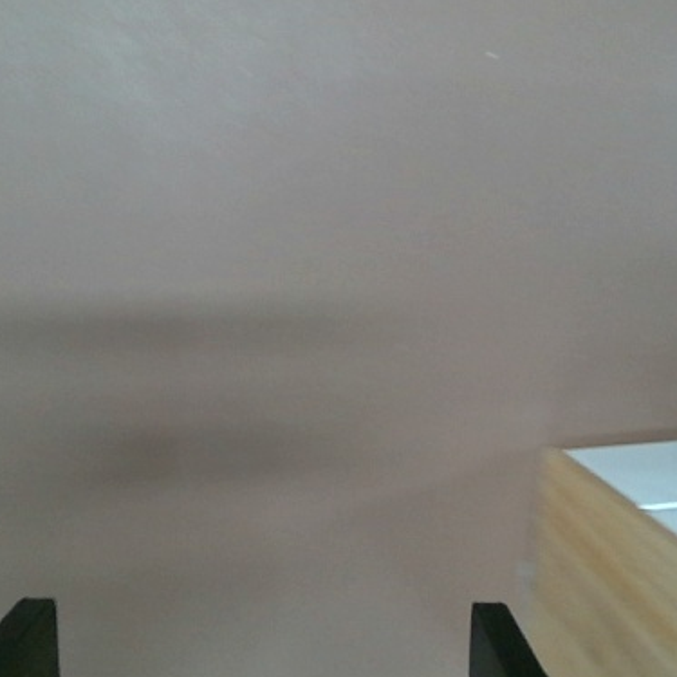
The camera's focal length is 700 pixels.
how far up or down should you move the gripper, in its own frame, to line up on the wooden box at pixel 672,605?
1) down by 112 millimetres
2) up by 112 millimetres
1)
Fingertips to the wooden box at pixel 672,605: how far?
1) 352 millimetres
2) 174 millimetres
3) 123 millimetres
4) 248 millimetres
1)
